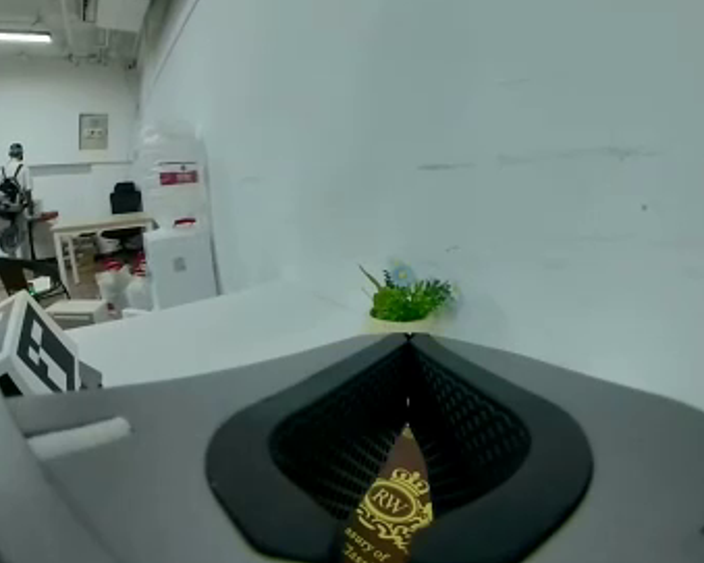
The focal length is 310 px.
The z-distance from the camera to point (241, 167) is 1054 mm.
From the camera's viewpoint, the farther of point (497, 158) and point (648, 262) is point (497, 158).
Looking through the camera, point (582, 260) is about 335 mm away.
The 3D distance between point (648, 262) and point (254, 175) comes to 1026 mm.
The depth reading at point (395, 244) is 578 mm.
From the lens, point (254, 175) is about 980 mm away.
